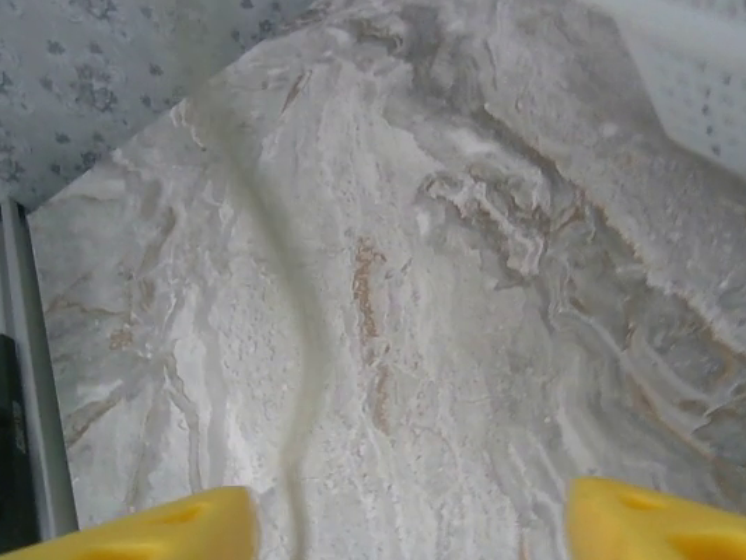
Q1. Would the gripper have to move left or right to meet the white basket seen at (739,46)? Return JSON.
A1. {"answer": "right"}

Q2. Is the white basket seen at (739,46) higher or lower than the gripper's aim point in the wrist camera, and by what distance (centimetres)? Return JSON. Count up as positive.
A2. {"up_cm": 7.1}

